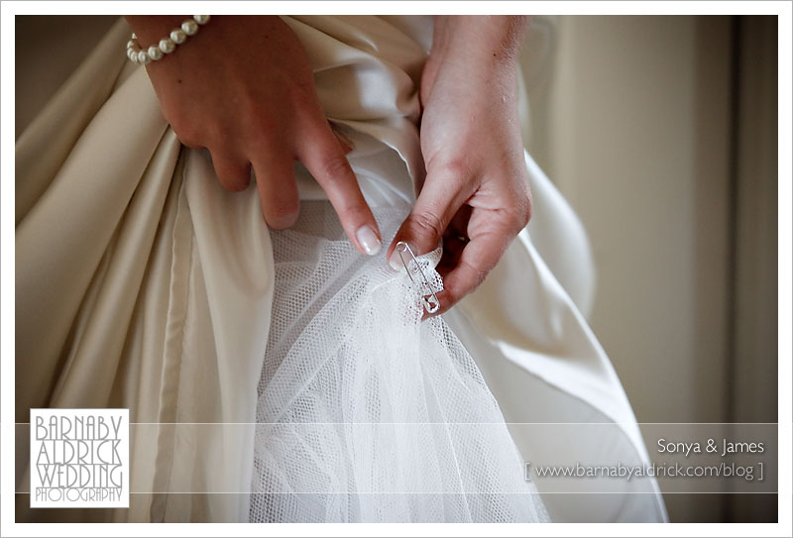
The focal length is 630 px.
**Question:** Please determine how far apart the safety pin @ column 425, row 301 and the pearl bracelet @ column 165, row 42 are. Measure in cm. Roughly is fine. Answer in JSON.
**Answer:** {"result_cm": 20}

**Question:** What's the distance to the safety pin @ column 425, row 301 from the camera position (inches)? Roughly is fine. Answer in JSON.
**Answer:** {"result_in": 14}

